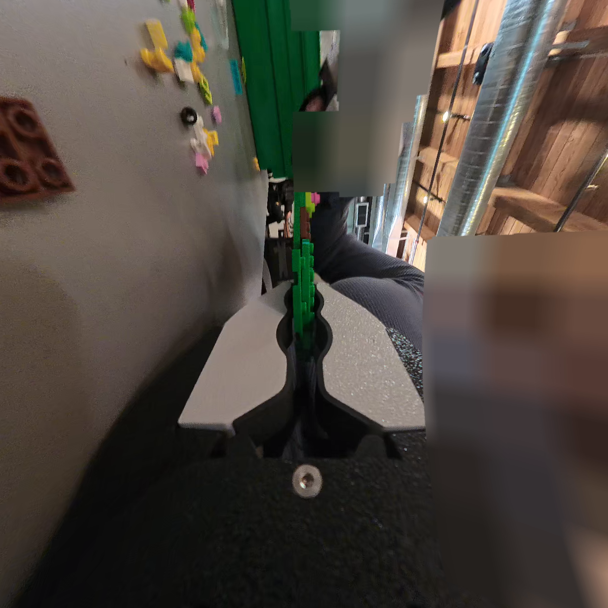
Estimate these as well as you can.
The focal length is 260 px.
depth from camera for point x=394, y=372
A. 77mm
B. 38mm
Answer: A
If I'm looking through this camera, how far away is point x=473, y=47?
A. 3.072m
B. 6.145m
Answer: A
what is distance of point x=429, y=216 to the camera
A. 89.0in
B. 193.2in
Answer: B
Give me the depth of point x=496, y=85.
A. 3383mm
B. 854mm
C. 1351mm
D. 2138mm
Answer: D
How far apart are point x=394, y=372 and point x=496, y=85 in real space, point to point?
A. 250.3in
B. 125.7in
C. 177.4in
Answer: B
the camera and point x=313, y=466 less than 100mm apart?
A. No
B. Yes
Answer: B
